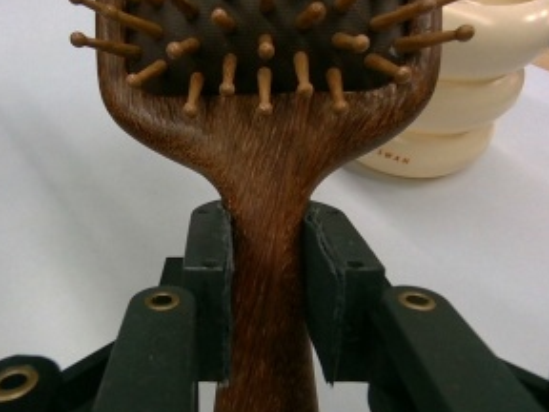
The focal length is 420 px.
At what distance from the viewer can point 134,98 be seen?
8.2 centimetres

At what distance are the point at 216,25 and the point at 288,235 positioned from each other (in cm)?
4.3

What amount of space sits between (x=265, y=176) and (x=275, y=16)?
0.03 m

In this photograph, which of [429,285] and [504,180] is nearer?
[429,285]

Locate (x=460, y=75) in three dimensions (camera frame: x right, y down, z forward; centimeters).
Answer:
(8.7, -6.2, 20.7)

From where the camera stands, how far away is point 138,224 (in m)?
0.22

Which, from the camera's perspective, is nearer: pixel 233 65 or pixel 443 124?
pixel 233 65

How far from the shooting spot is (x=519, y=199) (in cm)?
25.9

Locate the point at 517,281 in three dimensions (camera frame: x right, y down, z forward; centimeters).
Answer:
(11.9, 3.7, 21.8)

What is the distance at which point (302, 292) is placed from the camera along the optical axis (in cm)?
8.3

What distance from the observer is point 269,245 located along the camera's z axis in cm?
8.2

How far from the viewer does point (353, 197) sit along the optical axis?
0.25 m

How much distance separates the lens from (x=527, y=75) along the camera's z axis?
0.36m

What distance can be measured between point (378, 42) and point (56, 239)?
0.19 m

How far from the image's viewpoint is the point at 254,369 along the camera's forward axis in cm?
8.2

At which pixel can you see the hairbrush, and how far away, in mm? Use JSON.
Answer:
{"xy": [264, 161], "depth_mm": 79}

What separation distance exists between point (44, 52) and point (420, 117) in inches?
11.69
